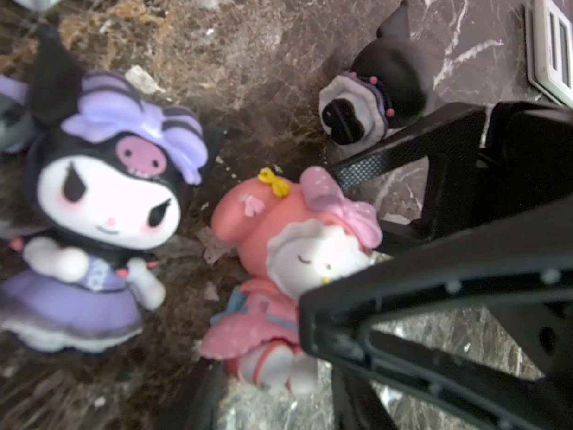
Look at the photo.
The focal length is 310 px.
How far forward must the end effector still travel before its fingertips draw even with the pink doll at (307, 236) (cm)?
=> That'd be 0.8 cm.
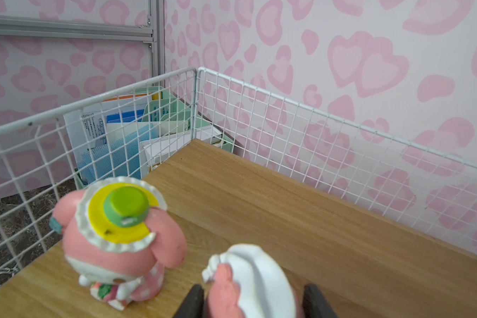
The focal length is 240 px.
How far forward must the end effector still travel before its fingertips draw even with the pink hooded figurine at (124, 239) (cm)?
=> That'd be 0.5 cm.
